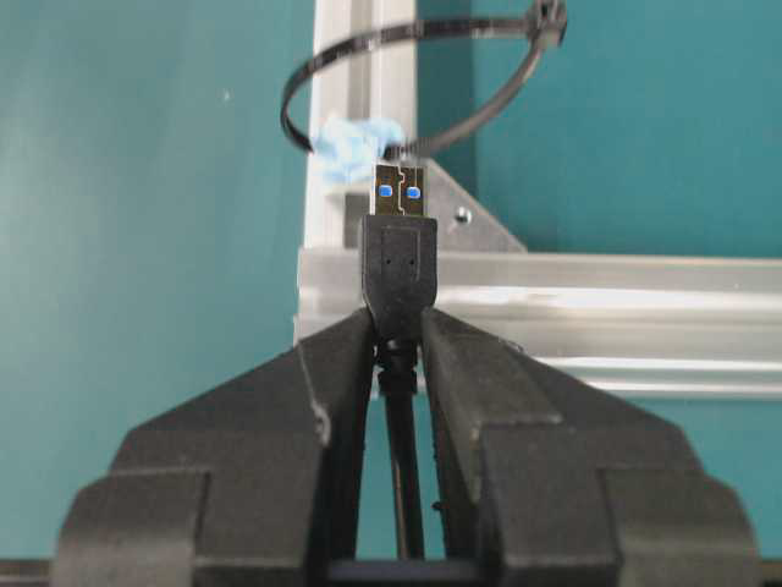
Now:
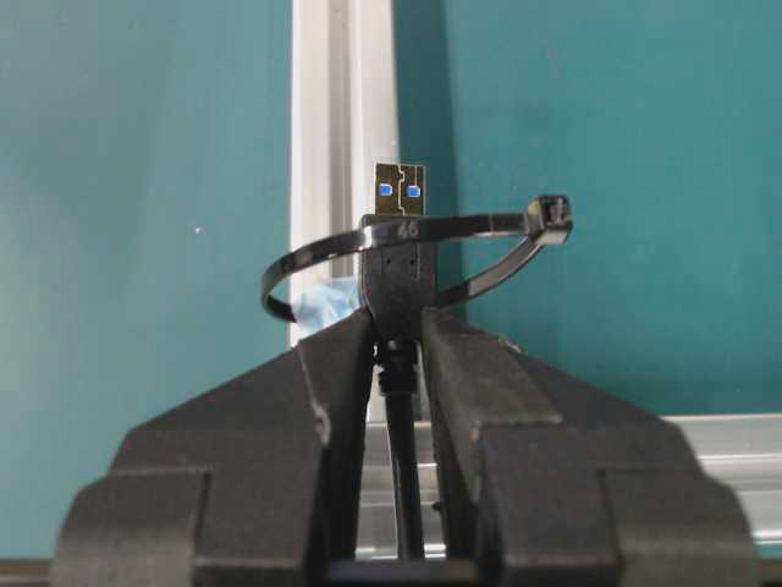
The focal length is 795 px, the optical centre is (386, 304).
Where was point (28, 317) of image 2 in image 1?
[70, 169]
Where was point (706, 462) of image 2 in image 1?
[695, 302]
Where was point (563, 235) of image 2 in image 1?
[556, 39]
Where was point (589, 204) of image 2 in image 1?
[598, 90]
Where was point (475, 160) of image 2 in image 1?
[491, 48]
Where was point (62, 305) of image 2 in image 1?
[102, 160]
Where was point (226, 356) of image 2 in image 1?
[250, 209]
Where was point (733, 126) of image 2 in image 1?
[742, 25]
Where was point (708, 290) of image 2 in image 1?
[709, 170]
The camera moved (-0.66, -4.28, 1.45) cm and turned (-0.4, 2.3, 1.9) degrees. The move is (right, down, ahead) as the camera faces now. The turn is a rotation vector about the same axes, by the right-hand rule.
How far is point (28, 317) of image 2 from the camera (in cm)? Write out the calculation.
In image 1: (70, 169)
Lens distortion: small
Without the rotation = (70, 169) rotated by (0.4, -2.3, -1.9) degrees = (28, 172)
Disparity in y = 172 - 317 = -145 px
Pixels from centre = 172 - 304 = -132 px
Depth = (focal length * move down - pixels from centre * move ahead) / disparity = (795 * (-4.28) - (-132) * 1.45) / (-145) = (-3402.6 - (-191.4)) / (-145) = -3211.2 / (-145) = 22.1 cm
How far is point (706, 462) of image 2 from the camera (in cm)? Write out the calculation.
In image 1: (695, 302)
Lens distortion: small
Without the rotation = (695, 302) rotated by (0.4, -2.3, -1.9) degrees = (659, 287)
Disparity in y = 287 - 462 = -175 px
Pixels from centre = 287 - 304 = -17 px
Depth = (focal length * move down - pixels from centre * move ahead) / disparity = (795 * (-4.28) - (-17) * 1.45) / (-175) = (-3402.6 - (-24.65)) / (-175) = -3377.95 / (-175) = 19.3 cm
